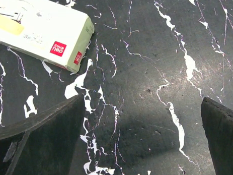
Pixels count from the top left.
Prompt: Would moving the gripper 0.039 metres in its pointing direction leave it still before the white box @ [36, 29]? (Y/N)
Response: Y

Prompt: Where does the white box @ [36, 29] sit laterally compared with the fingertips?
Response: left 10.1 centimetres

